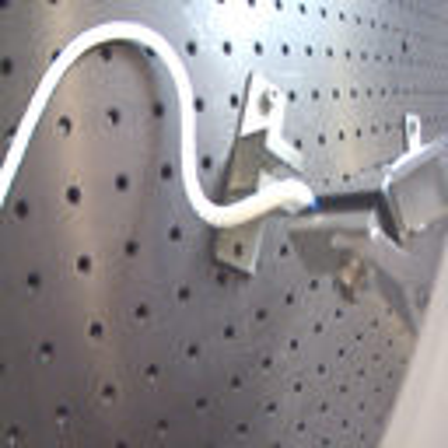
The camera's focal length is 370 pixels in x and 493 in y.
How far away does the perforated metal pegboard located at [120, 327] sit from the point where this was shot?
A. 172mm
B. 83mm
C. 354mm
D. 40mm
A. 172mm
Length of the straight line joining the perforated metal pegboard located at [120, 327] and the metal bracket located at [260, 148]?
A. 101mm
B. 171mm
A. 101mm
